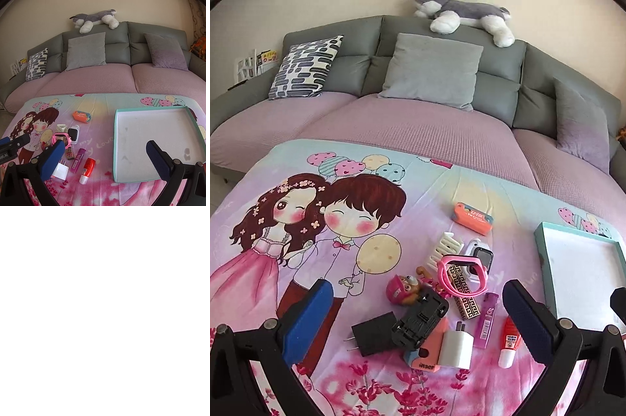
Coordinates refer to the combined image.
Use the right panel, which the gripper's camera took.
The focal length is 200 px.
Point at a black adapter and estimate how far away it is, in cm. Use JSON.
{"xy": [374, 337], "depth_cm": 18.2}
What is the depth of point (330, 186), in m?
0.33
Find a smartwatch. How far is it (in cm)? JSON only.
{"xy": [481, 255], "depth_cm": 24.7}
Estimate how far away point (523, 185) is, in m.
0.48
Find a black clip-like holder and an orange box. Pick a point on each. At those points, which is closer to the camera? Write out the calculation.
Black clip-like holder: pixel (419, 317), depth ≈ 18.9 cm
Orange box: pixel (473, 218), depth ≈ 31.3 cm
Comparison: 18.9 < 31.3
Closer to the camera: black clip-like holder
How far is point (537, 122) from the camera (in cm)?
75.5
